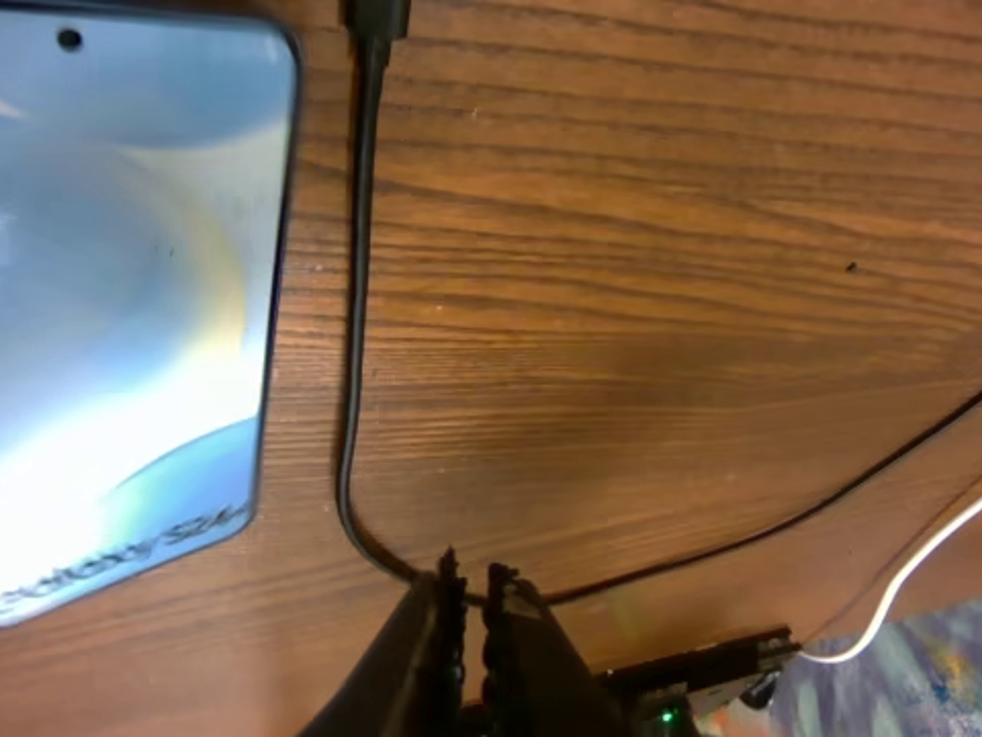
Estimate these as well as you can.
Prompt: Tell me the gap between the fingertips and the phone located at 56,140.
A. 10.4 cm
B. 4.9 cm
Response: A.

